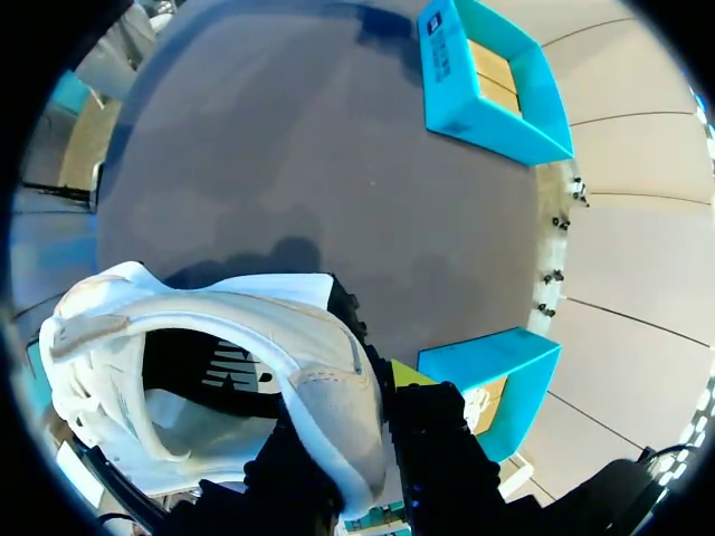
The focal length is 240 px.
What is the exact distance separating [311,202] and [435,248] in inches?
8.59

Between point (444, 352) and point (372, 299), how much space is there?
17.5 cm

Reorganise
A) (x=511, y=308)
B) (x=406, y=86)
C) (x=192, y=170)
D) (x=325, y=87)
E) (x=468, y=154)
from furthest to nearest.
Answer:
(x=511, y=308) > (x=468, y=154) > (x=406, y=86) > (x=325, y=87) > (x=192, y=170)

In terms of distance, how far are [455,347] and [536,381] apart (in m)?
0.263

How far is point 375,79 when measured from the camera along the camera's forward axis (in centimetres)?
31.1

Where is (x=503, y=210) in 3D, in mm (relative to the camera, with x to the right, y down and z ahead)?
(275, -137, 432)

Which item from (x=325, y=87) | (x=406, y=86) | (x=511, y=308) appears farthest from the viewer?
(x=511, y=308)

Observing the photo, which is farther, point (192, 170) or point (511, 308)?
point (511, 308)

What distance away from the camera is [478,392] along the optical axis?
395mm

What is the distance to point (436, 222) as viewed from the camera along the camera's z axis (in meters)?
0.388

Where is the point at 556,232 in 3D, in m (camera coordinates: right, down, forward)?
(1.667, -0.383, 1.636)

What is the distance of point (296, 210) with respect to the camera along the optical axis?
320mm

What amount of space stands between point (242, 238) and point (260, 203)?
5.7cm

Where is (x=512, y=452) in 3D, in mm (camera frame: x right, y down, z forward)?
(398, 510, 439)

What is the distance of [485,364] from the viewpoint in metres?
0.352

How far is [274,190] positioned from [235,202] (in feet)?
0.204

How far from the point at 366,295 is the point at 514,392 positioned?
1.629 feet

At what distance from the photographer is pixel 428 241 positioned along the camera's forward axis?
0.390m

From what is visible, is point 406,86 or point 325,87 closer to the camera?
point 325,87

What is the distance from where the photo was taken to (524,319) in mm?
513

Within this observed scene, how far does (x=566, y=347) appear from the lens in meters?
1.413

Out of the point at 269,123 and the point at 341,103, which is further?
the point at 341,103

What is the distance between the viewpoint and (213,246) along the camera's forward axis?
29.0 cm
